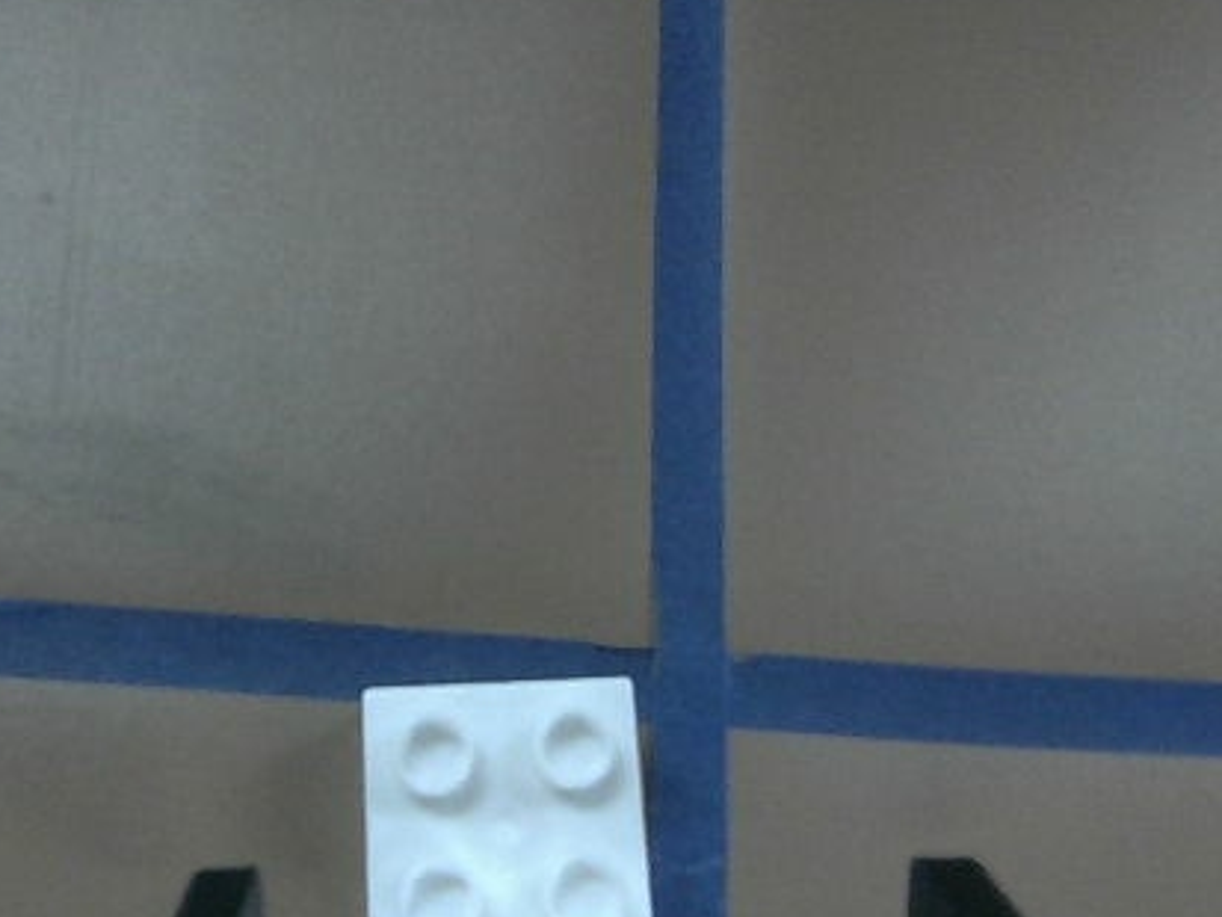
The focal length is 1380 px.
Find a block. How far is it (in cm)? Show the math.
Pixel: (504, 791)
Edge pixels: (369, 835), (644, 822)
Size in the image = √((644 − 369)² + (835 − 822)²) = 275 px
Actual size ≈ 3.2 cm
Distance from the camera = focal length × actual size / size in the image = 1380 × 3.2 / 275 = 16.1 cm
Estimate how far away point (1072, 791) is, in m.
0.181
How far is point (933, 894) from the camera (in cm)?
14.1
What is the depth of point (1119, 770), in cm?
18.2
